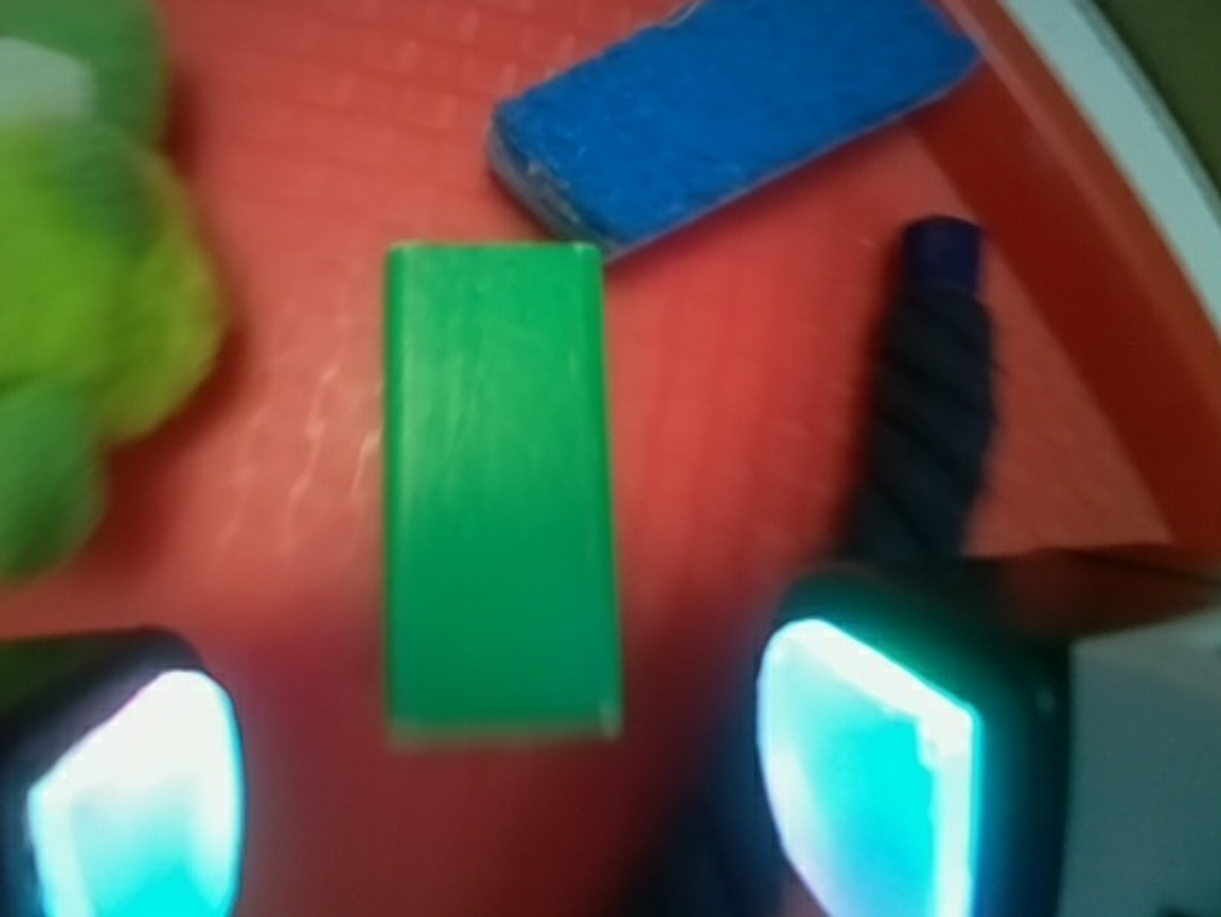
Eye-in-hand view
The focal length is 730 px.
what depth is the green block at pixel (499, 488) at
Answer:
Maybe 9.1 cm.
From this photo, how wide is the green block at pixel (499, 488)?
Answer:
About 2.8 cm across.
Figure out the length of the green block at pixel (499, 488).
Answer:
It measures roughly 6.2 cm.
